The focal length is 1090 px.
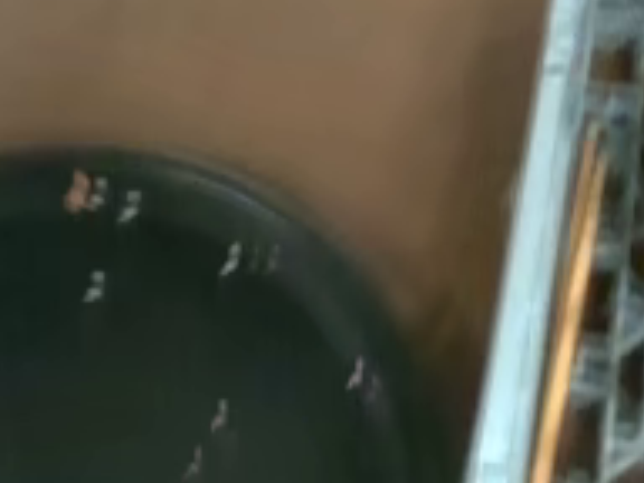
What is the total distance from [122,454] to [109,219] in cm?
11.8

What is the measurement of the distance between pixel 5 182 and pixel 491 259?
0.237 m

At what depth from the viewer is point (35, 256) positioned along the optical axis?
51.9 cm

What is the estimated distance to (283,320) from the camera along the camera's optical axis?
48.5cm

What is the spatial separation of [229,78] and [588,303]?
0.226 metres

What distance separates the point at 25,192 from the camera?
1.757 feet

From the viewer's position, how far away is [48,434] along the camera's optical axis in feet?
1.540

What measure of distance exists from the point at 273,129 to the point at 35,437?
0.188m

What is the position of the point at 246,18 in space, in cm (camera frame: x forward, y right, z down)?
(60.2, -4.2, -12.5)

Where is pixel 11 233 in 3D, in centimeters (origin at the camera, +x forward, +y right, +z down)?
(52.8, -14.8, -0.5)

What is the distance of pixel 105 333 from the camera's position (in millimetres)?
493

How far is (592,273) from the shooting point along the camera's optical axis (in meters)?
0.474

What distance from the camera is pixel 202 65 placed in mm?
586

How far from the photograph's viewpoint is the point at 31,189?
53.5cm

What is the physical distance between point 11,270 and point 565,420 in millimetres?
259

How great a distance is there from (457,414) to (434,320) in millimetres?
45

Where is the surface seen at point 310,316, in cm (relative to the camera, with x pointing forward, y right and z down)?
(48.4, -0.5, 3.2)

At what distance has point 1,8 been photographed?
0.626 meters
